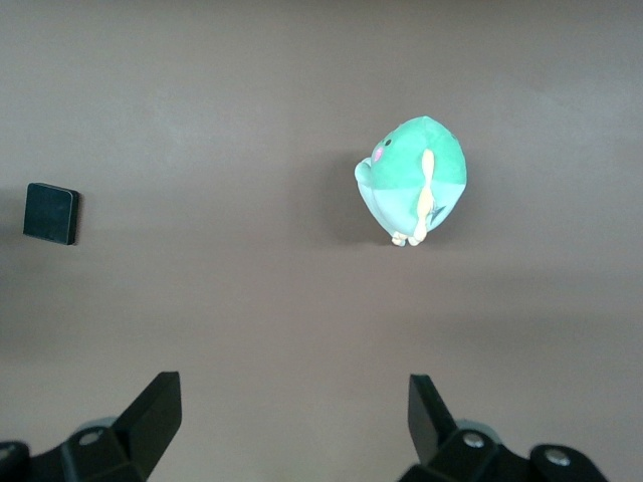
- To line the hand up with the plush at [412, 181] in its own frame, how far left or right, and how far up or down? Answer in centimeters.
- You'd move 10.5 centimeters right and 9.5 centimeters up.
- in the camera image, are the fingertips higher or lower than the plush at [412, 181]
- The fingertips are lower in the camera image.
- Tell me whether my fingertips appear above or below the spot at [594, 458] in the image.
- In the image, the fingertips are above the spot at [594, 458].
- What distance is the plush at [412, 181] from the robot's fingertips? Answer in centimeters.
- 28.8 centimeters in a straight line.
